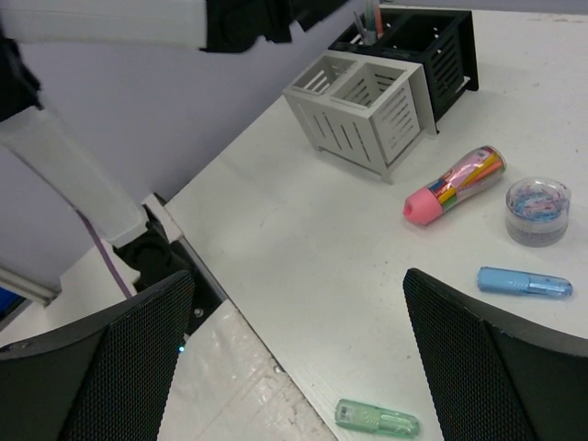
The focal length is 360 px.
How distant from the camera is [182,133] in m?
0.779

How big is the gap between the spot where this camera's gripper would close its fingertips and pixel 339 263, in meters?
0.355

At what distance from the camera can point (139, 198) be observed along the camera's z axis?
791 millimetres

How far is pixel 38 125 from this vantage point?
1.197 feet

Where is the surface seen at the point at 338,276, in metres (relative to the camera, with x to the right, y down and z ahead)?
(0.050, 0.067, 0.487)

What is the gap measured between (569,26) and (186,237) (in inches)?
28.48

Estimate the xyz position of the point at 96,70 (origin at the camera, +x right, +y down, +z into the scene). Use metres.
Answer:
(-0.366, -0.278, 0.637)

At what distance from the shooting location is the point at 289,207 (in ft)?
1.978

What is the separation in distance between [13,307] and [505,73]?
1166 millimetres

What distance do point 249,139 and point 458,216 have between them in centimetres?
47.5

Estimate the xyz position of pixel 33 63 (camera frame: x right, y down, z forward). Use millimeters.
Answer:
(-438, -265, 584)

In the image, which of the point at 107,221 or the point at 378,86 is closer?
the point at 107,221

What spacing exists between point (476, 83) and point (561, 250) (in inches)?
11.95

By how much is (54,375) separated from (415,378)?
1.231 ft

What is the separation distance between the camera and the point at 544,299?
365 mm

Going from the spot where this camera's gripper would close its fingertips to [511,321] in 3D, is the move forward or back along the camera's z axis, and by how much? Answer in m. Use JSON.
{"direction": "back", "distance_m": 0.061}

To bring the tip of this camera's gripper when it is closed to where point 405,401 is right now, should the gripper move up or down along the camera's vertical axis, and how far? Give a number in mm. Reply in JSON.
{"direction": "down", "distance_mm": 162}

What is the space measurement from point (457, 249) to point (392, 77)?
9.66 inches

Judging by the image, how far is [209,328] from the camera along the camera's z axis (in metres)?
0.522

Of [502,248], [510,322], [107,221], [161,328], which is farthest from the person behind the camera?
[107,221]

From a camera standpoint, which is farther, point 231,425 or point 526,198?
point 231,425

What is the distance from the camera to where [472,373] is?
9.0 centimetres

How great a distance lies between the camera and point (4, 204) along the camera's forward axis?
650 millimetres

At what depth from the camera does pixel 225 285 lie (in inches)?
22.30

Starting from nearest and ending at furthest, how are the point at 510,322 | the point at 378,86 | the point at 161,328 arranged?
1. the point at 510,322
2. the point at 161,328
3. the point at 378,86

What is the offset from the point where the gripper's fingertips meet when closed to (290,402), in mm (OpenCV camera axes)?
(-11, 184, 262)

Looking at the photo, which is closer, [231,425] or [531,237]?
[531,237]
